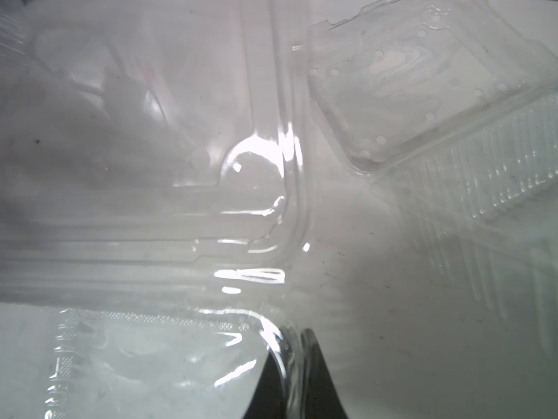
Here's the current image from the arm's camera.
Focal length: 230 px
> From where the camera sits, does the surface at x=34, y=147 lie nearer than the surface at x=155, y=214? Return a boolean.
false
> Checking: how far is the surface at x=103, y=175 from my camera right now?
7.8 in, roughly.
> What is the distance between the camera and the surface at x=103, y=64?
The camera is 9.5 in from the surface at x=103, y=64.
> At what distance from the camera does the surface at x=371, y=264 appear?
I'd estimate 5.9 in.
> In terms of distance from the camera, does the surface at x=440, y=234 exceed the surface at x=393, y=48? Return a boolean.
false
